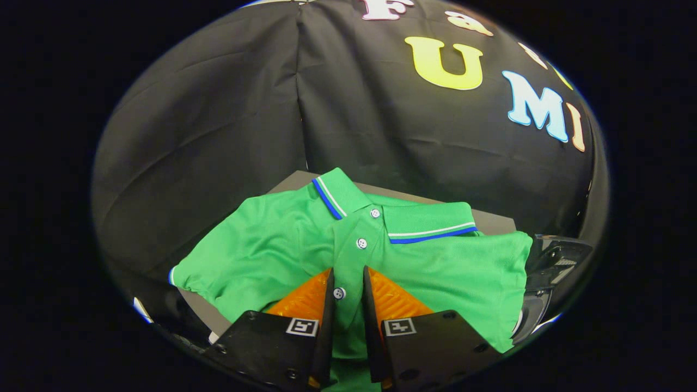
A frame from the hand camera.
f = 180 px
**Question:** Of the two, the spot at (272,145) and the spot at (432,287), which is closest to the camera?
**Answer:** The spot at (432,287)

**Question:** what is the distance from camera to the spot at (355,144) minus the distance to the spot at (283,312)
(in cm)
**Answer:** 65.4 centimetres

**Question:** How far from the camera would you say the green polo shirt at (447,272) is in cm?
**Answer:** 12.7 centimetres

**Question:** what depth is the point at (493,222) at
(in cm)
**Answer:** 18.7 centimetres

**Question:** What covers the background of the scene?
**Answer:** Black fabric-like sheeting

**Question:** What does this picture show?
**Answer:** A two-fingered gripper with orange pads is positioned over a green polo shirt laid out in front of a black backdrop with colorful letters on it.

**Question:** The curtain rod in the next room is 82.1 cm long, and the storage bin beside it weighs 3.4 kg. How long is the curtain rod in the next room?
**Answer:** 82.1 cm

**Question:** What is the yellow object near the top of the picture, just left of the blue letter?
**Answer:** It is a yellow letter U.

